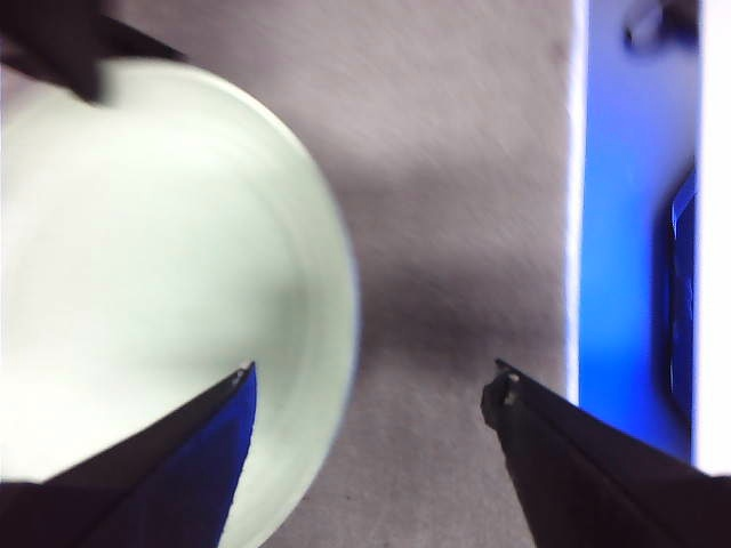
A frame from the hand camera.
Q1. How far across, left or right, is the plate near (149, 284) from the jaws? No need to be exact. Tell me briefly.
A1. Just about 10 cm to the left.

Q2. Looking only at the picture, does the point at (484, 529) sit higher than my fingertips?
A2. No.

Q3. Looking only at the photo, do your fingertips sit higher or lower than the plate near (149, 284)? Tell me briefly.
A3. The fingertips are lower in the photo.

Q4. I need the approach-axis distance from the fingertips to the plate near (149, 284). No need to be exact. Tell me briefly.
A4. Estimated 10 cm.

